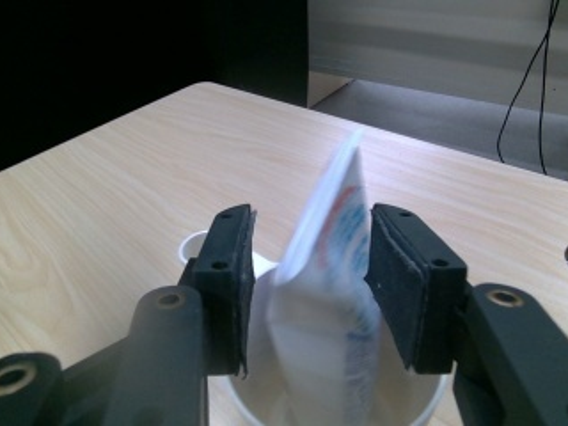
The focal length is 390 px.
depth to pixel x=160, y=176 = 40.8 cm
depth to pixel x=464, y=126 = 151.8 cm
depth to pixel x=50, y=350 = 25.2 cm
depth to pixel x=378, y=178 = 36.0 cm
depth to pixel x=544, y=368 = 5.3 cm
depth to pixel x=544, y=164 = 132.4 cm
